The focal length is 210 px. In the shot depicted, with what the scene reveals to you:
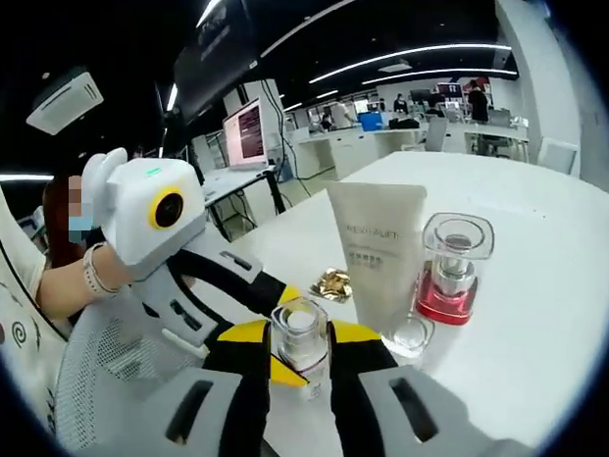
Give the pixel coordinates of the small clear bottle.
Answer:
(301, 339)

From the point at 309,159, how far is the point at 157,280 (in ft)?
12.543

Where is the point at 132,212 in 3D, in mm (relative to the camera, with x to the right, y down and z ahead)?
(-90, -9, 81)

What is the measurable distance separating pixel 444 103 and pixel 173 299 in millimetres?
5175

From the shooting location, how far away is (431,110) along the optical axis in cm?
297.7

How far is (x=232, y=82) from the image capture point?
483mm

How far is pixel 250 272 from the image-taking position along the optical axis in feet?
0.489

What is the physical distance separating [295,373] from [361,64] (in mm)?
5452

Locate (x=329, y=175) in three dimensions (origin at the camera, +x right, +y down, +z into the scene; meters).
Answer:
(0.455, -0.951, 3.593)

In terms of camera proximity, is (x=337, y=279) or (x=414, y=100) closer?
(x=337, y=279)

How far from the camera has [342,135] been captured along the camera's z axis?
8.784ft

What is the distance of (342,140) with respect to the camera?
270.8 centimetres

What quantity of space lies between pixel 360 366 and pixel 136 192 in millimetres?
130

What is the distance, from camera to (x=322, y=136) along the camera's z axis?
322.1 centimetres

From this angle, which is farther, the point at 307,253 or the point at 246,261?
the point at 307,253

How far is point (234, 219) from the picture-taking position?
8.327ft

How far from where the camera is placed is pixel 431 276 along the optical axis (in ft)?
0.326
